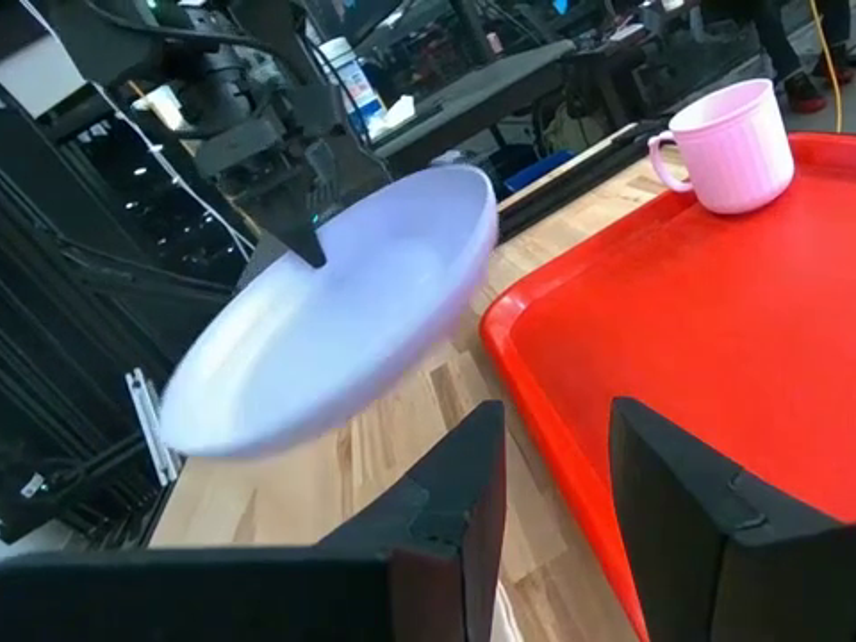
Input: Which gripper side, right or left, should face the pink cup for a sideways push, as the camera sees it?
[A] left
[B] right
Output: B
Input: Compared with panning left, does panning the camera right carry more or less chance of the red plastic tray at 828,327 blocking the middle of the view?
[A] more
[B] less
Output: A
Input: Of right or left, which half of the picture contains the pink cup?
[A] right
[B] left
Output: A
